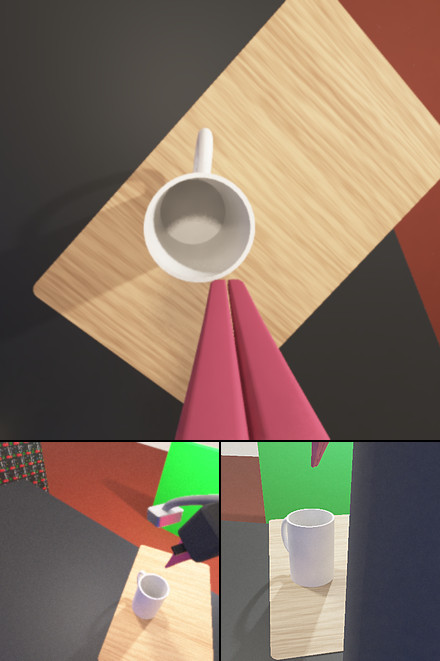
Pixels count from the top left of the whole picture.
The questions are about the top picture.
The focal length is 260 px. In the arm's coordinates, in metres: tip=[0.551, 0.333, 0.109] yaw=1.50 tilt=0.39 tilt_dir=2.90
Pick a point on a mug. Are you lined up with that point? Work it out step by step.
Mug: at (199, 222)
Where the gripper would land: (196, 218)
Error right in the picture ≈ 0.002 m
Error up in the picture ≈ -0.004 m
Picture right, in the arm's axes = (cos(yaw), sin(yaw)) = (cos(1.50), sin(1.50)) = (0.071, 0.997)
Picture up, in the arm's axes = (-sin(yaw), cos(yaw)) = (-0.997, 0.071)
Move = error right × picture right + error up × picture up = 0.002 × (0.071, 0.997) + (-0.004) × (-0.997, 0.071) = (0.004, 0.002) m
Target = tip + move = (0.551, 0.333) + (0.004, 0.002) = (0.555, 0.335) m
Length of the move = √(0.004² + 0.002²) = 0.004 m
Lined up (within 0.02 m)? 0.004 < 0.02, so yes
